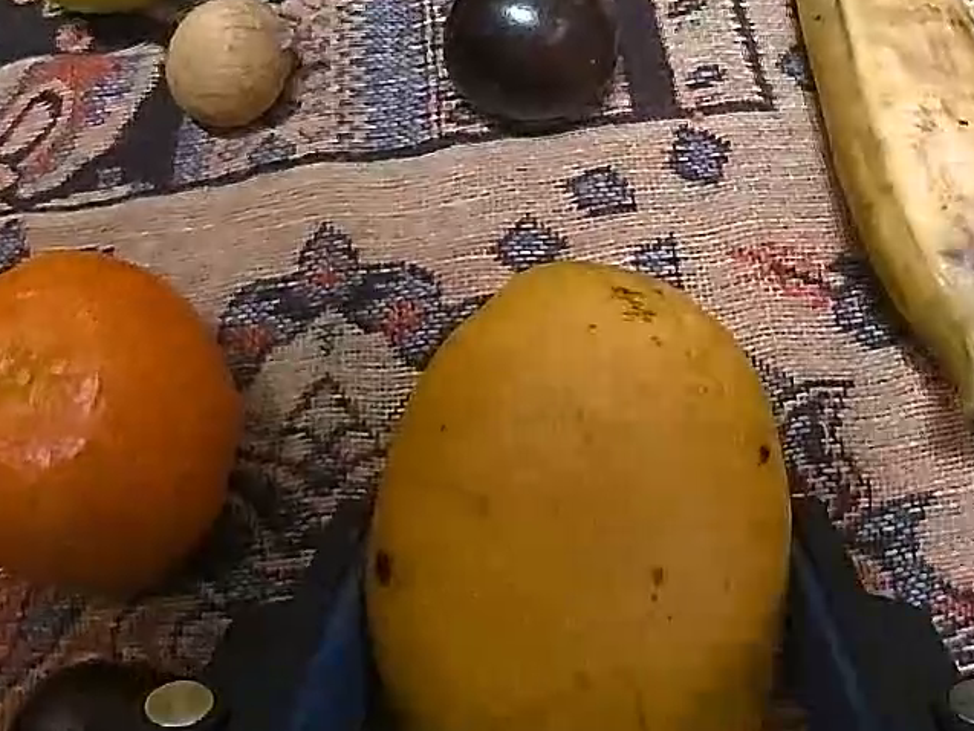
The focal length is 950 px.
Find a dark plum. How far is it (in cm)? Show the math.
Position in the image: (529, 35)
Edges: (442, 38), (616, 38)
Span in the image = 616 - 442 = 174 px
Physical span ≈ 2.8 cm
Depth = focal length × physical span / span in the image = 950 × 2.8 / 174 = 15.3 cm
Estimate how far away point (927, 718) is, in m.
0.074
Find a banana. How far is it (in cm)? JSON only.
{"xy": [922, 126], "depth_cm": 12.7}
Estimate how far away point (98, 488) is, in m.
0.100
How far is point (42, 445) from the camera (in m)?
0.099
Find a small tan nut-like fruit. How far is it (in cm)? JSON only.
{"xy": [231, 60], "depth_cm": 14.6}
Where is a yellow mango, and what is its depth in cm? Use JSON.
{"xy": [583, 569], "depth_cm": 9.1}
